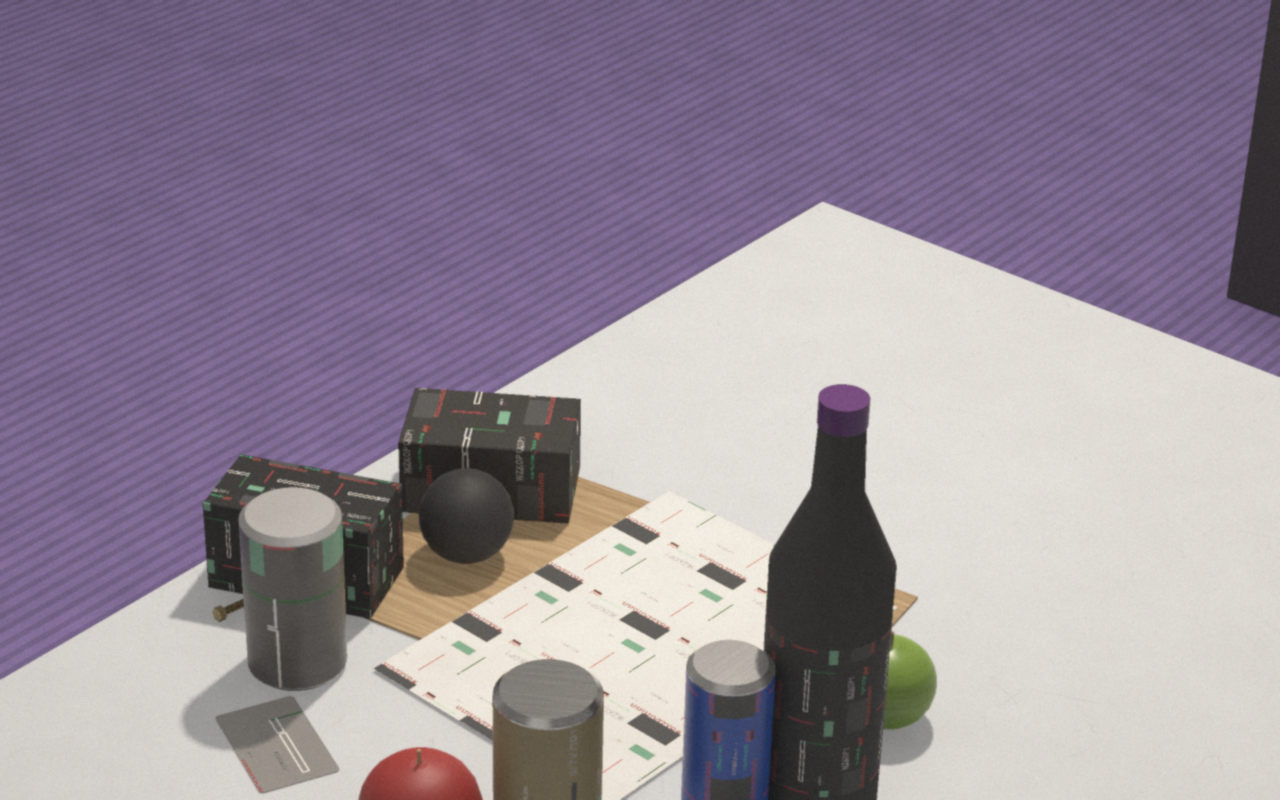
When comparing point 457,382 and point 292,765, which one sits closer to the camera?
point 292,765

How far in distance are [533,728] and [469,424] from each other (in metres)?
0.425

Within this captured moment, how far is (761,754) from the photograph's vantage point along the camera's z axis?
1686mm

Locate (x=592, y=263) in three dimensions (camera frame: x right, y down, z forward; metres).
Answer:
(-0.065, -0.186, 3.849)

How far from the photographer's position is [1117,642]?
75.75 inches

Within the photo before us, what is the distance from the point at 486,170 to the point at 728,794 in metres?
2.470

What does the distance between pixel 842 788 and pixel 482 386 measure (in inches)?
74.72

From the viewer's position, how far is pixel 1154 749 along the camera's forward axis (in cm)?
182.5

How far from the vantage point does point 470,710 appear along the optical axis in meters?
1.839

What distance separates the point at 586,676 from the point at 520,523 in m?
0.362

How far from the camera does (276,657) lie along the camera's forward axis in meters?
1.840

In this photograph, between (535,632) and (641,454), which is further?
(641,454)

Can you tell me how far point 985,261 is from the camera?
3879 mm

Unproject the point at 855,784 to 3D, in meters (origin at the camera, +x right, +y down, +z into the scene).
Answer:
(0.131, 0.234, 1.717)

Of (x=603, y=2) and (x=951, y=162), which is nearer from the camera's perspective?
(x=951, y=162)

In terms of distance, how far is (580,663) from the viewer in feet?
6.186

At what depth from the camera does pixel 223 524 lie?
1.917 meters
